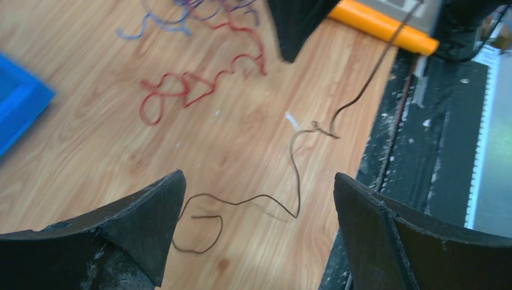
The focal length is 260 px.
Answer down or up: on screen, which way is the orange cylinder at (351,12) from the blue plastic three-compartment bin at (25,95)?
Up
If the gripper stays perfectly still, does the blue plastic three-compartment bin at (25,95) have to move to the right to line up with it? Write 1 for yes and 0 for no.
1
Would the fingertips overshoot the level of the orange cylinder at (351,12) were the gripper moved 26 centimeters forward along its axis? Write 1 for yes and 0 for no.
0
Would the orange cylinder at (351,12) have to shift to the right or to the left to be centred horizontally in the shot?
Left
